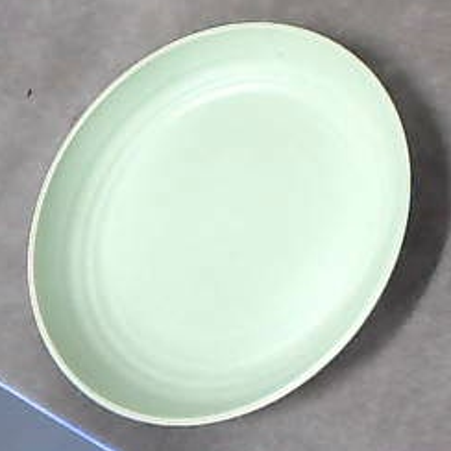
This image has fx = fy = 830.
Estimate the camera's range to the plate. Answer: It's about 40.6 centimeters away.
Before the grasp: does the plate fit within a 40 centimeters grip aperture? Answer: Yes.
